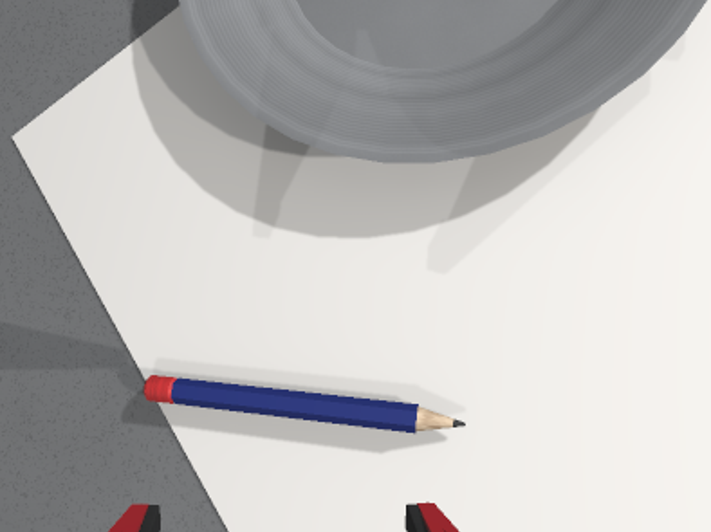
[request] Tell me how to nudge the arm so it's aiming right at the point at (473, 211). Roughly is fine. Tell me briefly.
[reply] Roughly 0.06 m right and 0.06 m up.
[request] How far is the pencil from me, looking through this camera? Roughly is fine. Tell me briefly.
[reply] About 0.21 m.
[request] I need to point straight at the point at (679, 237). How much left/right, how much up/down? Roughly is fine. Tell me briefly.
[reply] Move 0.12 m right and 0.05 m up.
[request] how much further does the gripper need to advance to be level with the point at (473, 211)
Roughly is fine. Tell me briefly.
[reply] Roughly 0.09 m ahead of the tips.
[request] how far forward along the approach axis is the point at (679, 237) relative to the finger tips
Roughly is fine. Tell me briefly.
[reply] I'd say 0.07 m.
